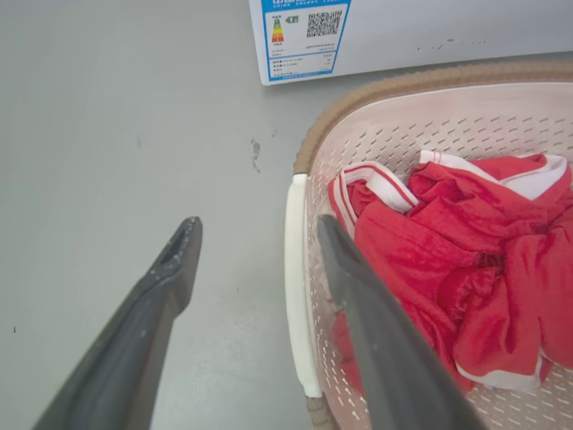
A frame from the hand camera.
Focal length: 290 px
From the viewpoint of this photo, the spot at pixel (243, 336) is 322 millimetres away.
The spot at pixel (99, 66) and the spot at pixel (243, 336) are 424 millimetres apart.
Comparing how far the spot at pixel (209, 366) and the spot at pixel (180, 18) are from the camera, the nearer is the spot at pixel (209, 366).
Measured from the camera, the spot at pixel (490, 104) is 214 millimetres away.
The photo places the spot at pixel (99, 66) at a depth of 400 millimetres.
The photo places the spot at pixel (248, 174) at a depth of 350 millimetres.
